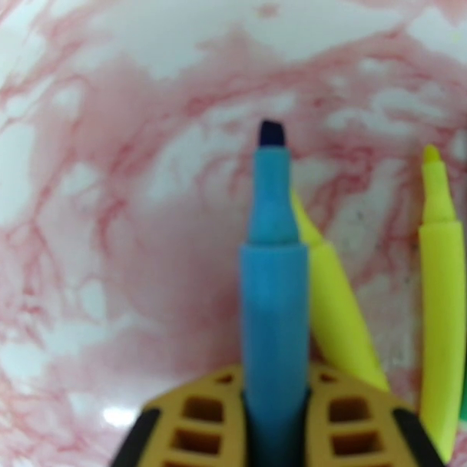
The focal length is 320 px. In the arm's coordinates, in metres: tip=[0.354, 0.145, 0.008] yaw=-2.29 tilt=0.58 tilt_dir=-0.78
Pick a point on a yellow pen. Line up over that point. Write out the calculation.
Yellow pen: pixel (340, 316)
Spot straight below the gripper: (288, 381)
Gap right in the picture ≈ 0.014 m
Gap up in the picture ≈ 0.022 m
Picture right, in the arm's axes = (cos(yaw), sin(yaw)) = (cos(-2.29), sin(-2.29)) = (-0.659, -0.752)
Picture up, in the arm's axes = (-sin(yaw), cos(yaw)) = (0.752, -0.659)
Move = gap right × picture right + gap up × picture up = 0.014 × (-0.659, -0.752) + 0.022 × (0.752, -0.659) = (0.007, -0.025) m
Goal = tip + move = (0.354, 0.145) + (0.007, -0.025) = (0.361, 0.120) m
Length of the move = √(0.007² + (-0.025)²) = 0.026 m
Already lined up (within 0.02 m)? 0.026 ≥ 0.02, so no
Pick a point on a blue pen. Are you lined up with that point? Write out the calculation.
Blue pen: pixel (273, 254)
Spot straight below the gripper: (288, 381)
Gap right in the picture ≈ -0.005 m
Gap up in the picture ≈ 0.039 m
Picture right, in the arm's axes = (cos(yaw), sin(yaw)) = (cos(-2.29), sin(-2.29)) = (-0.659, -0.752)
Picture up, in the arm's axes = (-sin(yaw), cos(yaw)) = (0.752, -0.659)
Move = gap right × picture right + gap up × picture up = -0.005 × (-0.659, -0.752) + 0.039 × (0.752, -0.659) = (0.033, -0.022) m
Goal = tip + move = (0.354, 0.145) + (0.033, -0.022) = (0.387, 0.123) m
Length of the move = √(0.033² + (-0.022)²) = 0.040 m
Lined up (within 0.02 m)? 0.040 ≥ 0.02, so no
